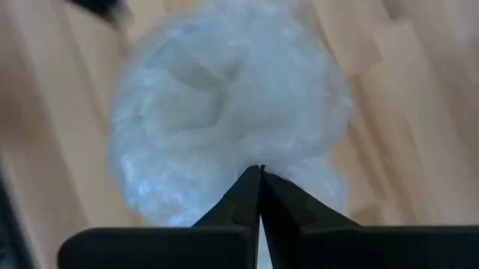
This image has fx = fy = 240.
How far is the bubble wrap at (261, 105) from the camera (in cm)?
22.0
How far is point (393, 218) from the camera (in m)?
0.23
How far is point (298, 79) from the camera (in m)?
0.23
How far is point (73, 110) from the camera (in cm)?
21.3
